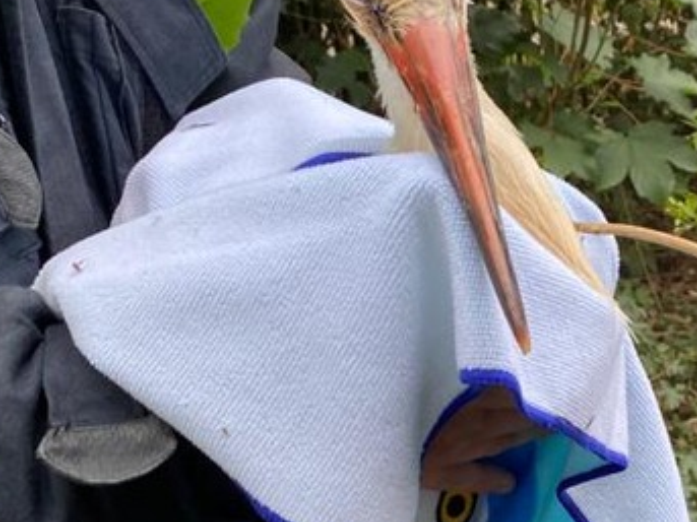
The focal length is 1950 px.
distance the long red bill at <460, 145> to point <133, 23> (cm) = 19.4
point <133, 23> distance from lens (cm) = 82.8
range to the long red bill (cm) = 72.1
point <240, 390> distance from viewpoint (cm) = 67.2
